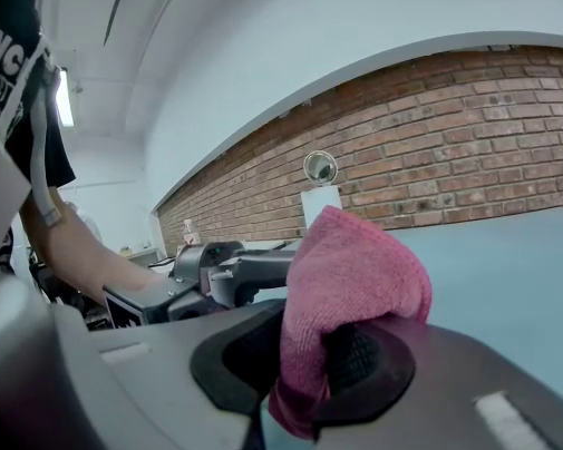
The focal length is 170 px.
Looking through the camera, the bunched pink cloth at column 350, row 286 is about 7.6 centimeters away.
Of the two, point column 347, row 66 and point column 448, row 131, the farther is point column 347, row 66.
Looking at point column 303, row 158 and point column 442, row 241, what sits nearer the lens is point column 442, row 241.
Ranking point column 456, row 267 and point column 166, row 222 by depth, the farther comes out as point column 166, row 222.
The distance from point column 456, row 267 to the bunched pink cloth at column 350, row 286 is 32.0 centimeters.
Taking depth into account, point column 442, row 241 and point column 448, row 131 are 41.0 centimeters apart.
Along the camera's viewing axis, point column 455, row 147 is 36.6 centimeters out.
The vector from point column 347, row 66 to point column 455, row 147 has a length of 49.5 centimeters.
